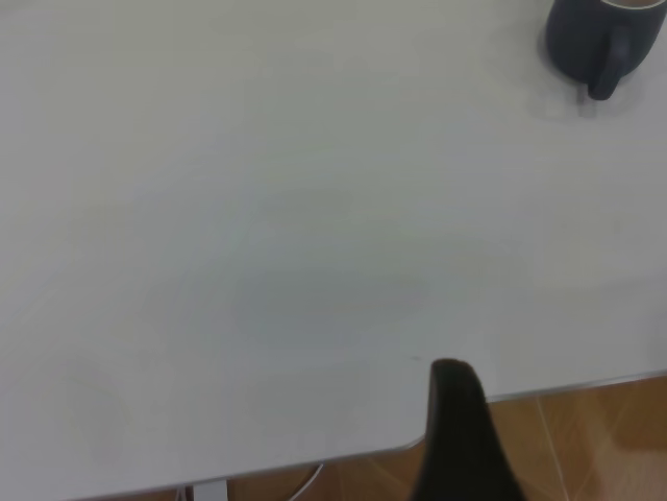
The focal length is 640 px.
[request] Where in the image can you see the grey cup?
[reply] (604, 43)
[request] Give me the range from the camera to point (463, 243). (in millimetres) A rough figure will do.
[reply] Approximately 501 millimetres.
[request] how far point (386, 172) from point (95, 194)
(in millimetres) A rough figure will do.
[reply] roughly 239 millimetres
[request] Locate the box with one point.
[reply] I don't see the box anywhere in the frame.
